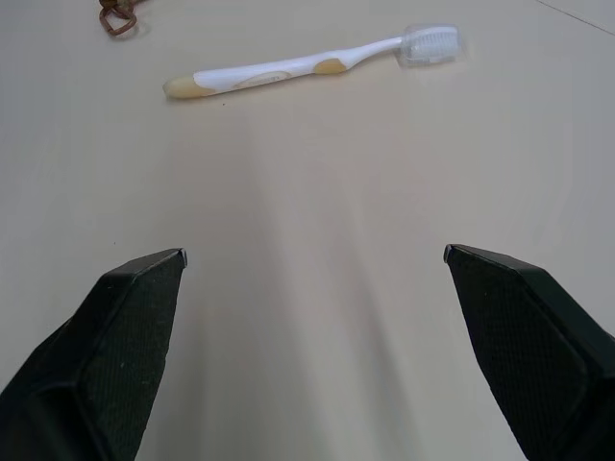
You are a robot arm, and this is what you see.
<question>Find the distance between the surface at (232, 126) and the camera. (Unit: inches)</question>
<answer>About 9.1 inches</answer>
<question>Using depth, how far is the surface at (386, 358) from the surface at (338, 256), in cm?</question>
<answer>About 5.1 centimetres</answer>
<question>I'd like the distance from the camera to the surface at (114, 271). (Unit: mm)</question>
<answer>About 77 millimetres</answer>
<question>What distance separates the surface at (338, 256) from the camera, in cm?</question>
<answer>About 18.1 centimetres</answer>
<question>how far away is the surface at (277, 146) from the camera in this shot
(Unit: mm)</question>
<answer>About 221 millimetres</answer>
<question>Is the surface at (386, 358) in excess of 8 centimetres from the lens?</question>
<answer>Yes</answer>
